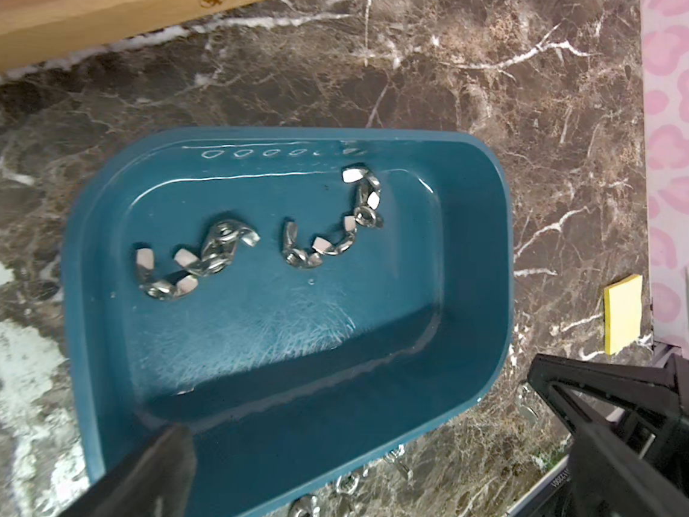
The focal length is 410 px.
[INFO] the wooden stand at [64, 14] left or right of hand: Left.
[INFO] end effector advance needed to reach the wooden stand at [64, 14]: 9.5cm.
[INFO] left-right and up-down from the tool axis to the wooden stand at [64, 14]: 11.1cm to the left / 8.3cm up.
